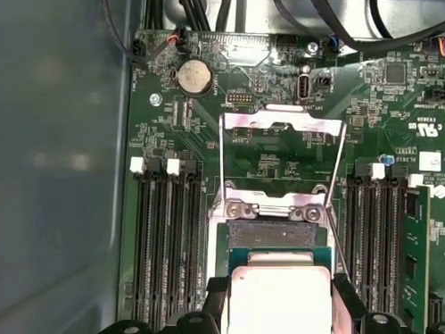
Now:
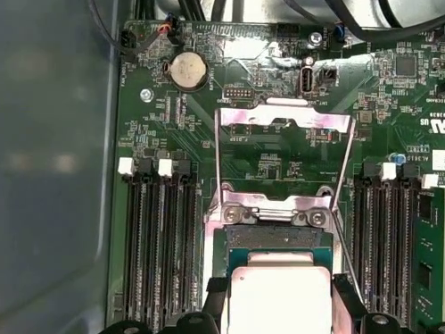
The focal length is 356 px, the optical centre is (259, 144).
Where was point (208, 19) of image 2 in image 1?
[212, 28]
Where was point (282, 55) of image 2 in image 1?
[281, 63]
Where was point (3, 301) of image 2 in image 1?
[33, 282]
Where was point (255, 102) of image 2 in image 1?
[256, 107]
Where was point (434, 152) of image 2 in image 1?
[421, 153]
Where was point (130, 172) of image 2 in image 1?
[141, 171]
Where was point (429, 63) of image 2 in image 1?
[417, 72]
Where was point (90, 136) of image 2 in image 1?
[105, 137]
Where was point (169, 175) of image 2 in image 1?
[177, 173]
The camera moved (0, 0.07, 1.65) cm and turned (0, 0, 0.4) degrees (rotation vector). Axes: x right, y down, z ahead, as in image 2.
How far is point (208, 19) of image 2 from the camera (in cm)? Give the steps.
In image 1: (212, 28)
Lens distortion: small
Without the rotation = (212, 28) rotated by (0, 0, -0.4) degrees = (211, 28)
Parallax in y = 28 - 19 = 9 px, too small to triangulate
Depth ~ 21.9 cm
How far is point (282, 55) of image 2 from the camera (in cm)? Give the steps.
In image 1: (281, 63)
Lens distortion: small
Without the rotation = (281, 63) rotated by (0, 0, -0.4) degrees = (280, 63)
Parallax in y = 63 - 55 = 8 px, too small to triangulate
Depth ~ 20.1 cm
